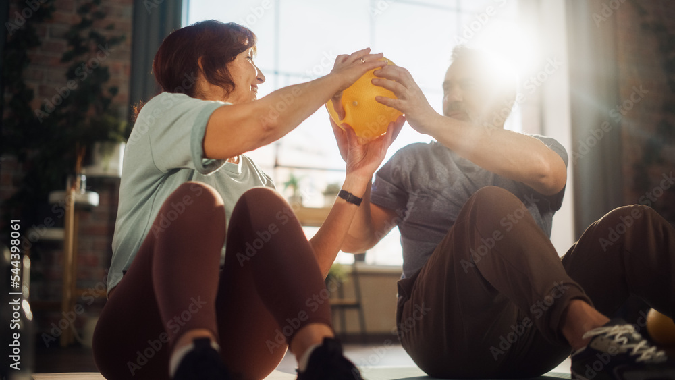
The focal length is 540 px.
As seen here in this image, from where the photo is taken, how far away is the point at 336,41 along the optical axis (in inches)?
154

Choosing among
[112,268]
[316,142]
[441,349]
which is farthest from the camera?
[316,142]

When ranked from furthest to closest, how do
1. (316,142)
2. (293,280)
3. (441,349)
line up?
(316,142), (441,349), (293,280)

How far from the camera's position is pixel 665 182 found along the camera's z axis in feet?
13.8

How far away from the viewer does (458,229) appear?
1.09 metres

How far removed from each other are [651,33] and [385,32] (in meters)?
2.17

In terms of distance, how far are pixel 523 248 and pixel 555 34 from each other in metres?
3.62

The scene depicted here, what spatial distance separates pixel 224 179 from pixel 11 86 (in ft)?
8.98

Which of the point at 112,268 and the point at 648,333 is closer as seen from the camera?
the point at 112,268

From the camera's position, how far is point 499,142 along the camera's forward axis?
121 cm

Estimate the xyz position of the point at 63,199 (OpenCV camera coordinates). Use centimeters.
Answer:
(-152, 5, 302)

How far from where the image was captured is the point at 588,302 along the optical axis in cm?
86

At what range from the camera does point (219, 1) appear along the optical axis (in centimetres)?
352

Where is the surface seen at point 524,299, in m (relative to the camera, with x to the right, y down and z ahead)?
(0.32, 0.19, 0.93)

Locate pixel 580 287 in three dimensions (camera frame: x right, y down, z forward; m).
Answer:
(0.39, 0.16, 0.88)

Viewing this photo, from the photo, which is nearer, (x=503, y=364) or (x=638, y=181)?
(x=503, y=364)

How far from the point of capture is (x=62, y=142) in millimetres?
3205

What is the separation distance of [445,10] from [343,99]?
335 centimetres

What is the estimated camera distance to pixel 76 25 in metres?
3.37

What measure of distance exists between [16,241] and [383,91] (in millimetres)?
2519

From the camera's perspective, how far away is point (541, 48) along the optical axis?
415 cm

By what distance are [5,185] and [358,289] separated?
7.80 feet

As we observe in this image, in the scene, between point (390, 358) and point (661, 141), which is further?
point (661, 141)
